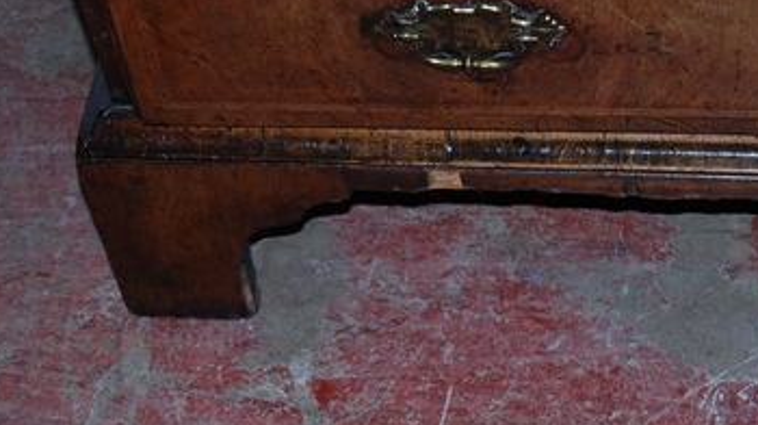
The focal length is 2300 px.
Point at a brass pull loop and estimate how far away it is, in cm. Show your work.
Pixel: (468, 33)
Opposite edges: (371, 31), (566, 33)
Span in the image = sqrt((566 - 371)^2 + (33 - 31)^2) = 195 px
Real span ≈ 13.0 cm
Depth = focal length * real span / span in the image = 2300 * 13.0 / 195 = 153.3 cm
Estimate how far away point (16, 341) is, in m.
1.775
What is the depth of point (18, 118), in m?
1.950
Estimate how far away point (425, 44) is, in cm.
153.8
